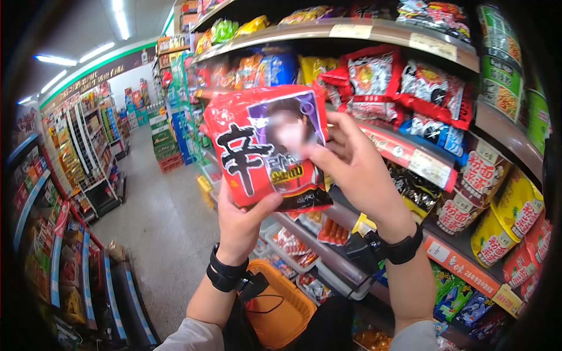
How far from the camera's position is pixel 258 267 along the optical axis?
0.862 metres

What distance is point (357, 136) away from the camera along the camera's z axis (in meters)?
0.178

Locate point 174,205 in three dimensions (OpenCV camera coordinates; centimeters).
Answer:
(-106.8, 26.6, 152.5)

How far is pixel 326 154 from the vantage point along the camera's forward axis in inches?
7.13

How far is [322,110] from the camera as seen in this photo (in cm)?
18.8

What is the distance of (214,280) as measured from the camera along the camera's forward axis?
24.7 centimetres

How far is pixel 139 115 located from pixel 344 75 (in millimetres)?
6545

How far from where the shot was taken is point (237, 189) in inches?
8.32

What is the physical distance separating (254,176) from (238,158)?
2.8cm

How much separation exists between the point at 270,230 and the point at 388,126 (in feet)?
2.152

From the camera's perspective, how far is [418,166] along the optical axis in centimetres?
24.3

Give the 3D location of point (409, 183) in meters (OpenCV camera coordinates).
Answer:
(0.279, 0.010, 0.324)

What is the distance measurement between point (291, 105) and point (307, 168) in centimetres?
7.8

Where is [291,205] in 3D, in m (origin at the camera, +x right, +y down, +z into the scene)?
(0.011, 0.036, 0.246)

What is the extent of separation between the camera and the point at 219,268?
0.244 meters

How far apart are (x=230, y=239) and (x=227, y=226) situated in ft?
0.060

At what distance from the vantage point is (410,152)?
0.254 meters
